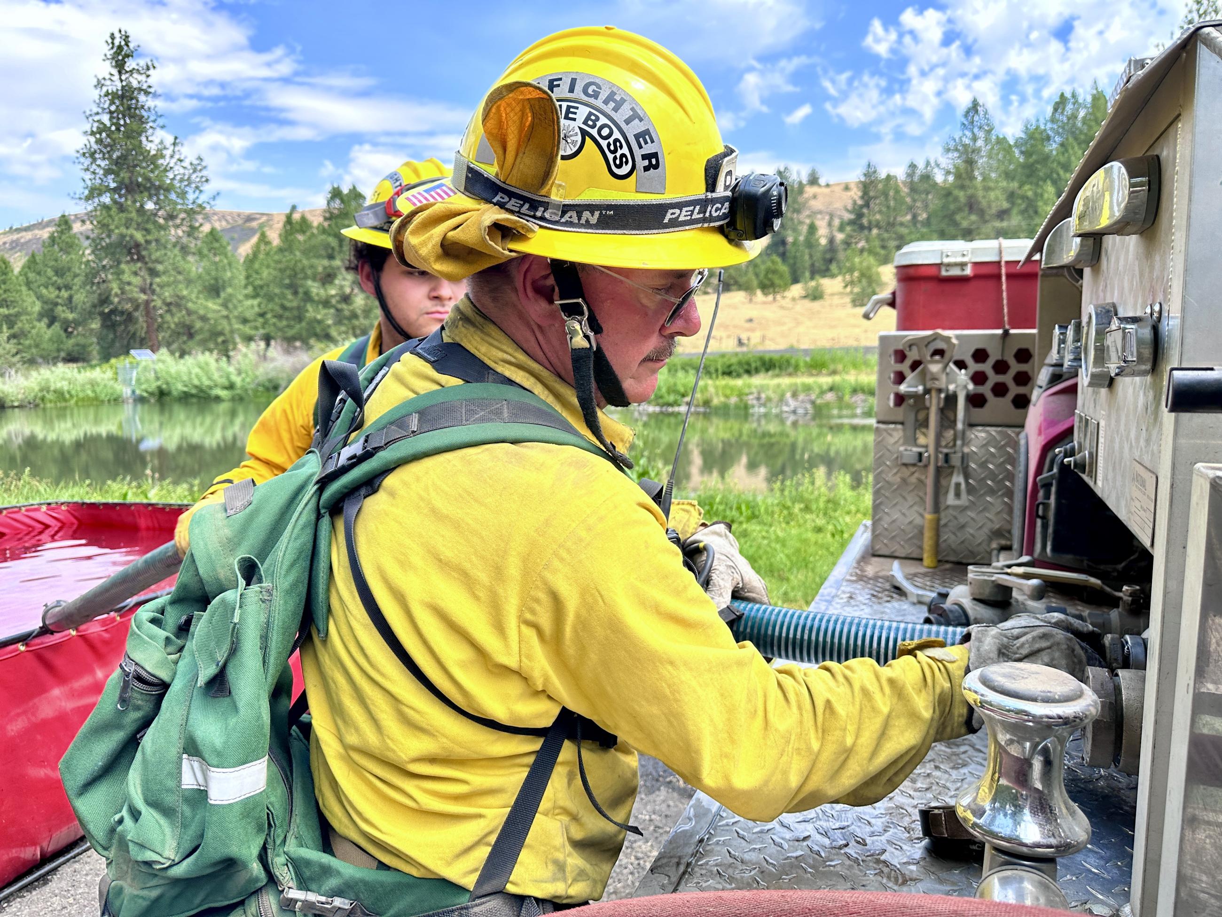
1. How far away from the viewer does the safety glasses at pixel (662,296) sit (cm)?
roughly 130.6 cm
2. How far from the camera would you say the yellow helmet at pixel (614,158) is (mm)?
roughly 1257 mm
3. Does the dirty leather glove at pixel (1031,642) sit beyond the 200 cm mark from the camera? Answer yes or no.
no
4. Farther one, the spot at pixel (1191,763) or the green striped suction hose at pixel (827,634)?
the green striped suction hose at pixel (827,634)
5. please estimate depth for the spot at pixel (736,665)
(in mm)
roughly 1124 mm
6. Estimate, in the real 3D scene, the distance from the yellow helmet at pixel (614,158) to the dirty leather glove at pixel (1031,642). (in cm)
roughly 62.3 cm
